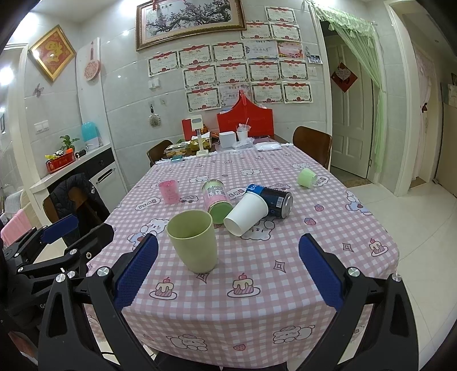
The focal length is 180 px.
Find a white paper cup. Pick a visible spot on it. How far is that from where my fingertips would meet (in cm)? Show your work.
Where the fingertips would meet: at (229, 234), depth ≈ 12.9 cm
White paper cup: at (251, 209), depth ≈ 38.4 cm
Forward = object depth − fingertip depth = 38.4 − 12.9 = 25.5 cm
Right of the fingertips ≈ 5.1 cm
Down from the fingertips ≈ 1.6 cm
Total distance = √(forward² + right² + down²) = √(25.5² + 5.1² + 1.6²) = 26.1 cm
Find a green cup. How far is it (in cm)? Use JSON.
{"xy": [191, 231], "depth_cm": 32.6}
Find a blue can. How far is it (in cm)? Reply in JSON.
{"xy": [280, 201], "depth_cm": 39.2}
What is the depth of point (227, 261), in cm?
32.5
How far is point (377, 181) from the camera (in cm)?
172.2
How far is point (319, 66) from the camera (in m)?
1.183
